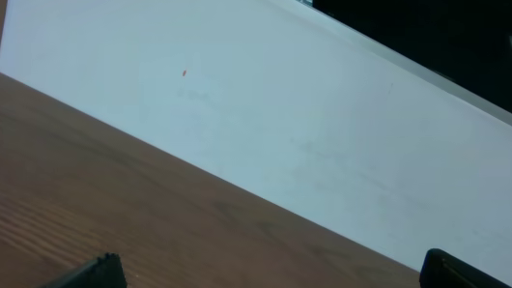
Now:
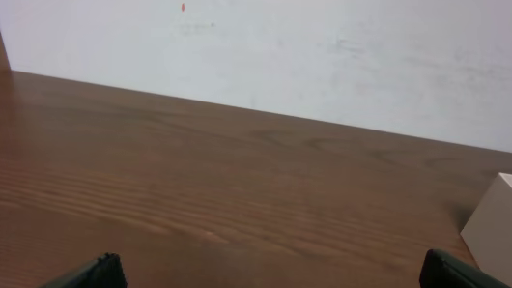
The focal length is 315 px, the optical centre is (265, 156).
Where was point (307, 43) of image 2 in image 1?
[283, 136]
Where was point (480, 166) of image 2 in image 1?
[401, 285]
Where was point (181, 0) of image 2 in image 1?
[185, 67]
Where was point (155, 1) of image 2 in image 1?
[161, 60]
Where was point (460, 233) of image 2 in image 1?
out of view
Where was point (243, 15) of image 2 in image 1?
[235, 98]
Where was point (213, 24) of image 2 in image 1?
[206, 96]
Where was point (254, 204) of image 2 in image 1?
[196, 277]
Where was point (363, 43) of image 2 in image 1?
[329, 151]
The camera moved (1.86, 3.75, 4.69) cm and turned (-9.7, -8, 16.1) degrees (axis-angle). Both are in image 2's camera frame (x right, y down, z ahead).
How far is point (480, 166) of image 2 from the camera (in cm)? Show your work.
Same point in image 1: (401, 285)
Lens distortion: small
Corrected for the turn = (401, 285) rotated by (9.7, 8, -16.1) degrees = (474, 185)
Parallax in y = 185 - 166 = 19 px
Pixels from centre = 185 - 156 = 29 px
Depth = (focal length · move down - pixels from centre · move ahead) / parallax = (315 · 3.75 - 29 · 4.69) / 19 = (1181.25 - 136.01) / 19 = 1045.24 / 19 = 55.0 cm
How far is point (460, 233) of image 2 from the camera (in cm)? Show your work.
Same point in image 1: out of view, so can't triangulate
Depth by eye ≈ 38.0 cm
